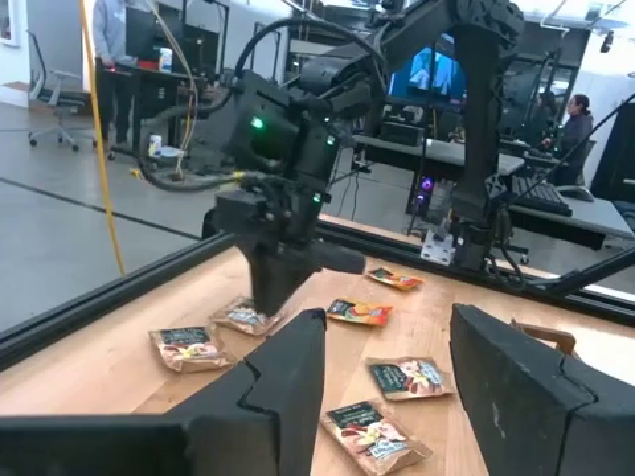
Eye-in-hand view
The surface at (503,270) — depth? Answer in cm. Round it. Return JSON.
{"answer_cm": 71}
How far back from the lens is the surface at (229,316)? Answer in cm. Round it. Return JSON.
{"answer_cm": 47}
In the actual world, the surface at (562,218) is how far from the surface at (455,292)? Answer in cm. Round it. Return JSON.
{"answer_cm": 57}
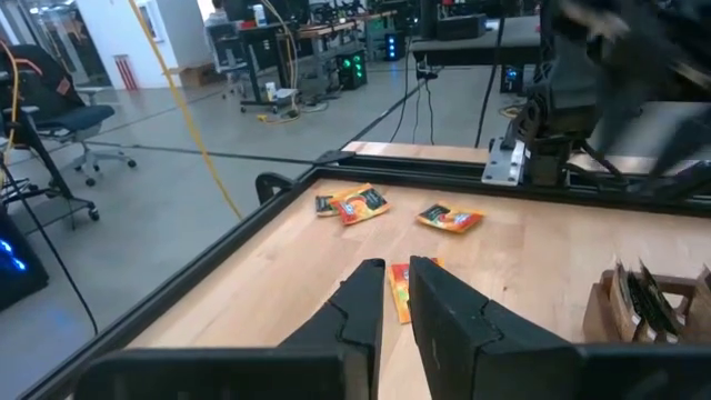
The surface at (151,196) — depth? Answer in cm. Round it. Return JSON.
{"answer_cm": 272}
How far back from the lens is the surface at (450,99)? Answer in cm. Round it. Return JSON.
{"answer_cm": 385}
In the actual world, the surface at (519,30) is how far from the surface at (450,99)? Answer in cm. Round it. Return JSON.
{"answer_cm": 303}
